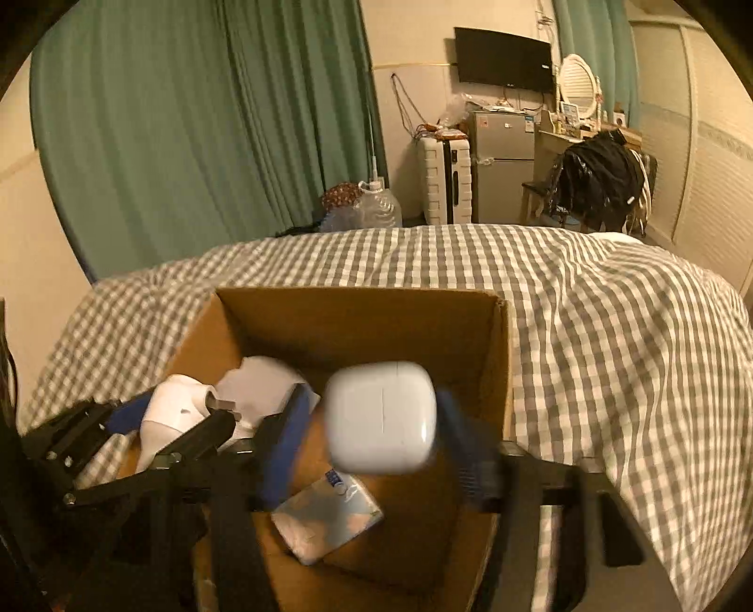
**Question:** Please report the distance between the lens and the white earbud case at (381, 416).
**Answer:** 9.5 cm

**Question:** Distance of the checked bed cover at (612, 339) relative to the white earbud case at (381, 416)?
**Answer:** 22.6 cm

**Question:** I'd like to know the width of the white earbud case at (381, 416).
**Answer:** 4.0 cm

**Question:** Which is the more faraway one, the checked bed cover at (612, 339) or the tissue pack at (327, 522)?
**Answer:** the checked bed cover

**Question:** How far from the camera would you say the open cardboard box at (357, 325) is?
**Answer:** 20.4 cm

